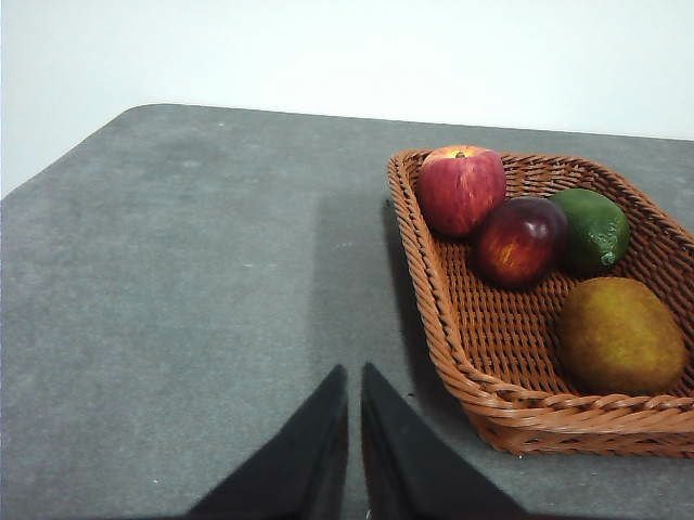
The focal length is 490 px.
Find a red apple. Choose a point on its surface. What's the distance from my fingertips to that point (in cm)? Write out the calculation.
Where the fingertips would meet: pixel (359, 378), depth ≈ 12.3 cm
Red apple: pixel (461, 190), depth ≈ 36.5 cm
Ahead = object depth − fingertip depth = 36.5 − 12.3 = 24.2 cm
Right of the fingertips ≈ 7.8 cm
Down from the fingertips ≈ -8.2 cm
Distance = √(ahead² + right² + down²) = √(24.2² + 7.8² + (-8.2)²) = 26.7 cm
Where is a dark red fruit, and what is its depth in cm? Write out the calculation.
Pixel: (517, 241)
Opposite edges: (484, 278), (557, 205)
Span in pixels = √((557 − 484)² + (278 − 205)²) = 103 px
Actual span ≈ 6.9 cm
Distance = focal length × actual span ÷ span in pixels = 490 × 6.9 ÷ 103 = 32.8 cm
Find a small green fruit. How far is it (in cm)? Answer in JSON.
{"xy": [591, 229], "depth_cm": 34.3}
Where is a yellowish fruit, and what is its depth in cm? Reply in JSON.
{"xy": [620, 336], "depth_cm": 24.9}
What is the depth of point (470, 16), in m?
0.639
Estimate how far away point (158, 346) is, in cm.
29.0
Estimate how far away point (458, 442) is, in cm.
24.8
